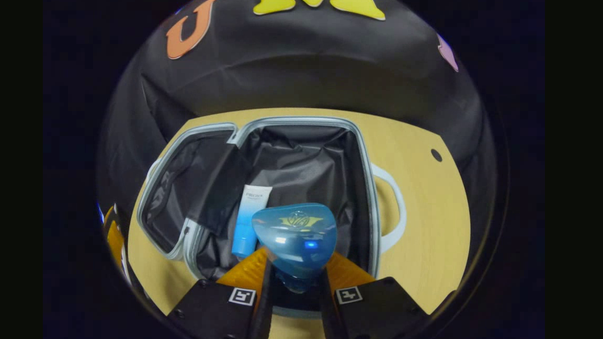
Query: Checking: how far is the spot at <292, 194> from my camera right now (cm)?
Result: Around 29.0 centimeters.
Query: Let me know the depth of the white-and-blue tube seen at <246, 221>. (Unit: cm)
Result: Around 24.7 centimeters.
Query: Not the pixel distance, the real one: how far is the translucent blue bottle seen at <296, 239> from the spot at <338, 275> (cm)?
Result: Around 4.3 centimeters.
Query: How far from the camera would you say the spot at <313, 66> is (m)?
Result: Around 0.476 meters.
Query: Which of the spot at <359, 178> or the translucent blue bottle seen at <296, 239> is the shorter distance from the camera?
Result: The translucent blue bottle seen at <296, 239>.
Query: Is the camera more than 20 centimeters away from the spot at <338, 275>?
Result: No.
